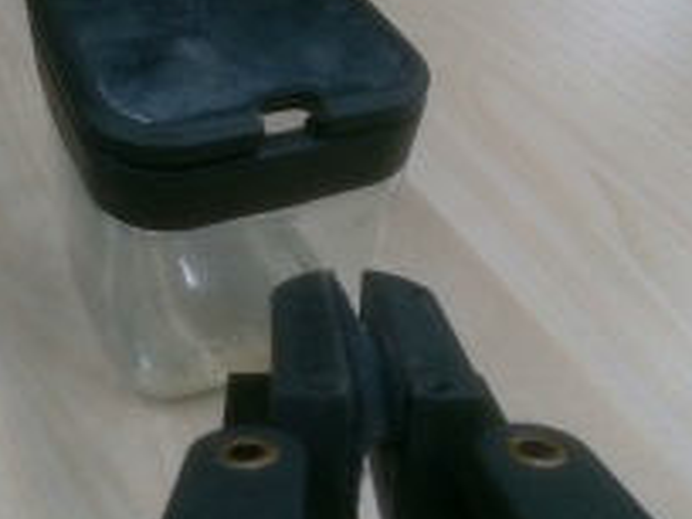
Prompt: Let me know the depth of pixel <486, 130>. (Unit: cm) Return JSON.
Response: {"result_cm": 30}

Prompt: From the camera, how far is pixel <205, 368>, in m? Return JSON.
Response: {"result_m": 0.18}

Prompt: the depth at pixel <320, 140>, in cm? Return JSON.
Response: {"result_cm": 14}

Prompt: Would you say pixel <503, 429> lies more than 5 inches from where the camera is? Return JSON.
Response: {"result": false}

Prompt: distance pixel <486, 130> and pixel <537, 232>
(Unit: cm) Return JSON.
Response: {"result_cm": 6}

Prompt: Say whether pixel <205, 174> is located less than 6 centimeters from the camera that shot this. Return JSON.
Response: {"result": false}

